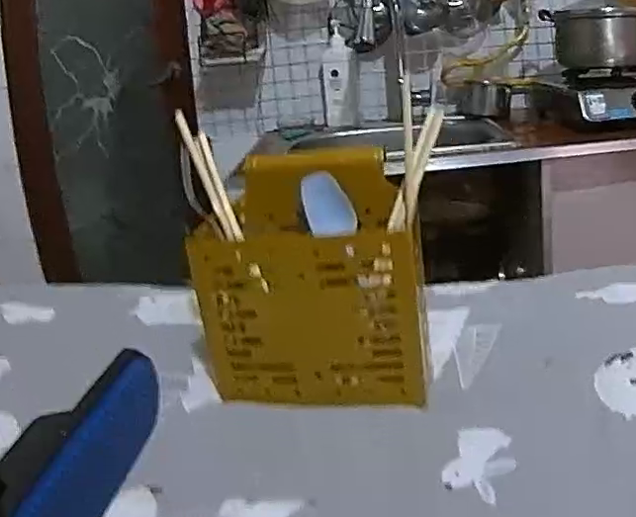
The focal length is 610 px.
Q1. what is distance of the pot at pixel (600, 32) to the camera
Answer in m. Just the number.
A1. 1.191

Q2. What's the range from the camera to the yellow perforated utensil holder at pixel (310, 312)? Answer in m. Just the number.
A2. 0.400

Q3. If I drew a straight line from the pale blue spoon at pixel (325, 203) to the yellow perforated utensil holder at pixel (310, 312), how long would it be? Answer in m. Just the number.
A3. 0.081

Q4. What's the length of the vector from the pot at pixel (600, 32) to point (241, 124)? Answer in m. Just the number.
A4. 0.996

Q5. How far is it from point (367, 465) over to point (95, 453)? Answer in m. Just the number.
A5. 0.287

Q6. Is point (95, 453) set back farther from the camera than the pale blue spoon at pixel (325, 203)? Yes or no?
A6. no

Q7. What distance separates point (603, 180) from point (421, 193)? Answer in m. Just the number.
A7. 0.388

